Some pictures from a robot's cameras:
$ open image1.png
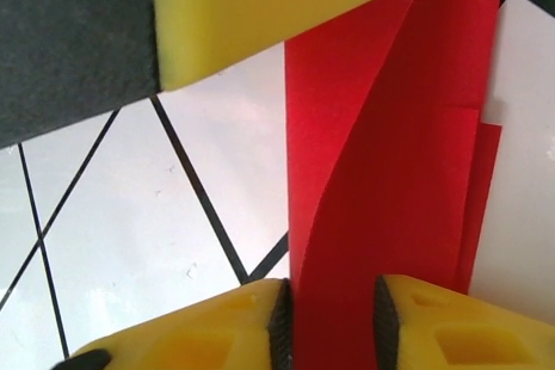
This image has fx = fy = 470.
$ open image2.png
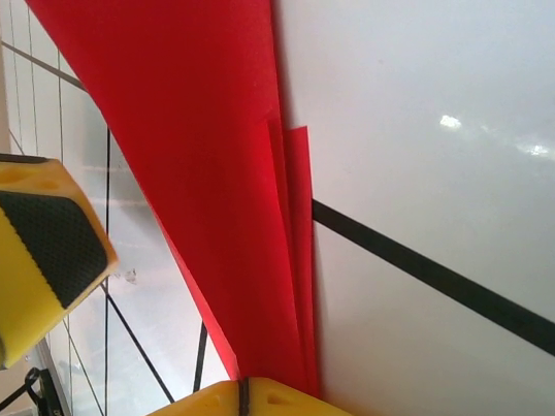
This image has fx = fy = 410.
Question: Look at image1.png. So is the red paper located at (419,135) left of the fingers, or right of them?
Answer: right

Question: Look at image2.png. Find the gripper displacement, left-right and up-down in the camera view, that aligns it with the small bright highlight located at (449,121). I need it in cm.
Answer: 2.8 right; 6.3 up

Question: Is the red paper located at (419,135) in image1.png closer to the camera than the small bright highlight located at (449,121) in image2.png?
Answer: Nope.

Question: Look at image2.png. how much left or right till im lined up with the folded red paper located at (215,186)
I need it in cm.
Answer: 0.7 left

